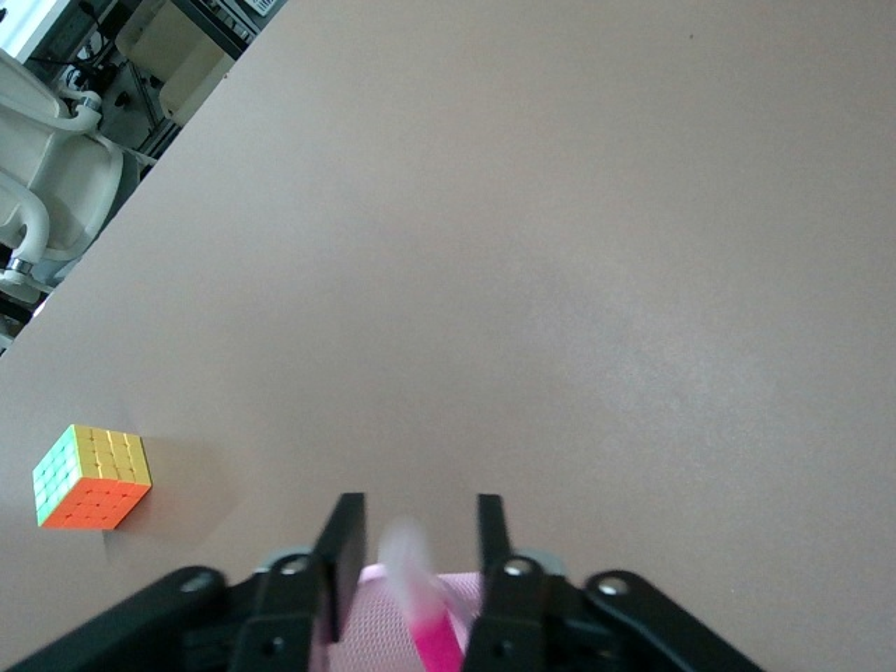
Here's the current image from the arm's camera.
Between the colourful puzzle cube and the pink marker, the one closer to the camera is the pink marker.
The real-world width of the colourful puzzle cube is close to 9 cm.
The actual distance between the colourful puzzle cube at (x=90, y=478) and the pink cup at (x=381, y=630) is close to 33 cm.
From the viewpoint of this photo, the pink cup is 21 cm away.
